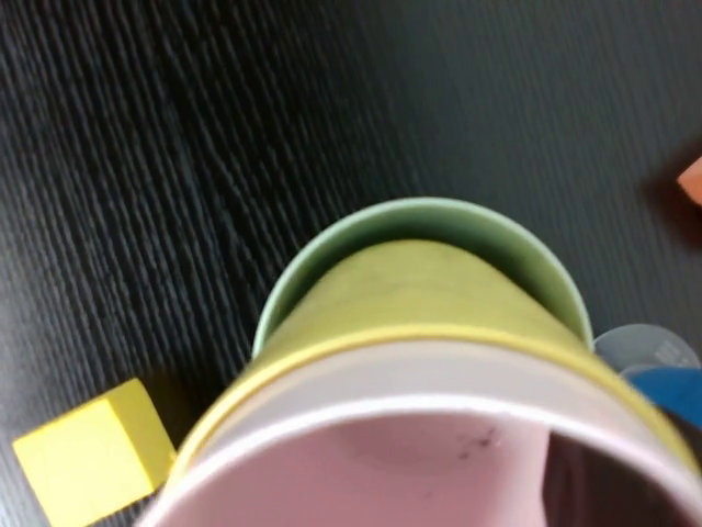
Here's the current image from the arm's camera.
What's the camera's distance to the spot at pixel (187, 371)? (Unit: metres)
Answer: 0.281
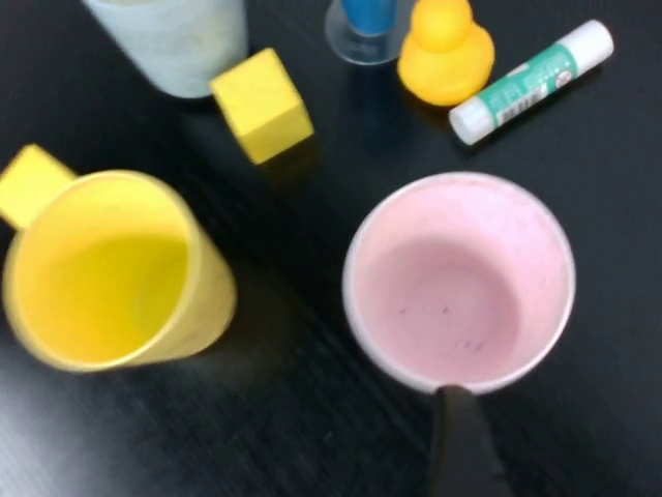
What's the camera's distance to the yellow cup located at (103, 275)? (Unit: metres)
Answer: 0.319
